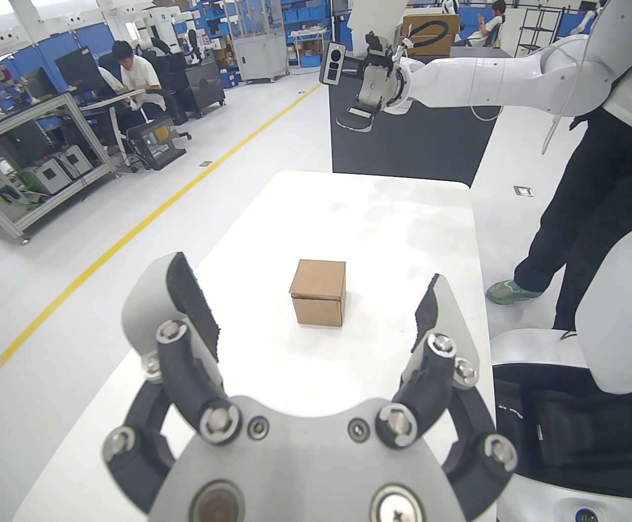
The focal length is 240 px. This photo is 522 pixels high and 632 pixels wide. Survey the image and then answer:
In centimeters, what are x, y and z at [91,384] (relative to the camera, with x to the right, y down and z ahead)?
(-104.9, 57.9, 106.4)

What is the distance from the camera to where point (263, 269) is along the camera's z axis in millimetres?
528

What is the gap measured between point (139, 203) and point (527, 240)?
3.07 meters

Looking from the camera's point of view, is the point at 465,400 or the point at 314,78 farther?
the point at 314,78

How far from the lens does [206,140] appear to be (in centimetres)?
315.0

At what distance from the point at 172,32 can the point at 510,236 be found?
17.090 ft

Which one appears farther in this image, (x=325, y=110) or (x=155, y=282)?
(x=325, y=110)

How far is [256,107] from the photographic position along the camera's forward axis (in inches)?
157.91

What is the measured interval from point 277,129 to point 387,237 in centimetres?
314.8

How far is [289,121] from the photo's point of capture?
10.713 feet

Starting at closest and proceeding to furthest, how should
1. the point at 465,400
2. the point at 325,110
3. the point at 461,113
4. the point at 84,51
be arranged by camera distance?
the point at 465,400 → the point at 461,113 → the point at 84,51 → the point at 325,110

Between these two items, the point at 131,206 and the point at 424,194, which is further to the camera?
the point at 131,206

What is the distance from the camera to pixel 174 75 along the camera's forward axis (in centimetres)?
321.7

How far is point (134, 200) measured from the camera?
7.294 ft

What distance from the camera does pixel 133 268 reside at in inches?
61.78

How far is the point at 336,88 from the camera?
1068 mm

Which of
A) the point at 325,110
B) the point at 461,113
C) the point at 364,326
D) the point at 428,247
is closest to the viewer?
the point at 364,326

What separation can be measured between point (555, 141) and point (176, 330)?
3.54m

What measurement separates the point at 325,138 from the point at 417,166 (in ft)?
6.08

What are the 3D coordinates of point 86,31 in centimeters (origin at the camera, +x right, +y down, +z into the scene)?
(-403.7, -421.7, 364.7)

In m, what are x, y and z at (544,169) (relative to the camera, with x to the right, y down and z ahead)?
(1.991, -0.796, 1.836)

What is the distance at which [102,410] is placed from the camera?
0.36 meters

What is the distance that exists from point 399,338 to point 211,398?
0.38 meters
